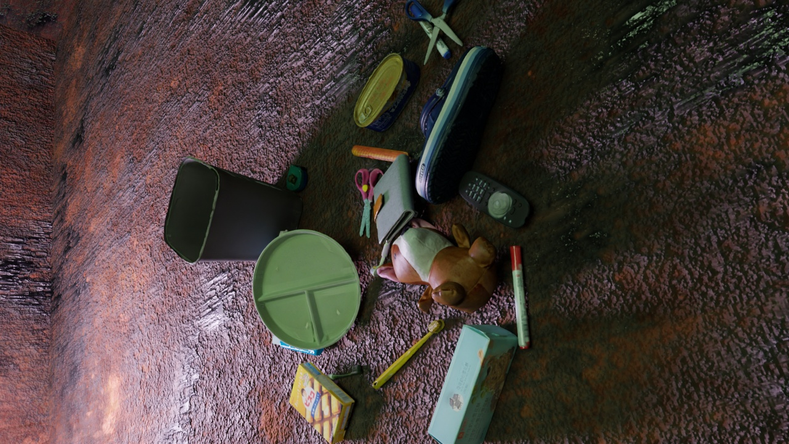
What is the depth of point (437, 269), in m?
0.795
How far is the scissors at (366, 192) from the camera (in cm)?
105.4
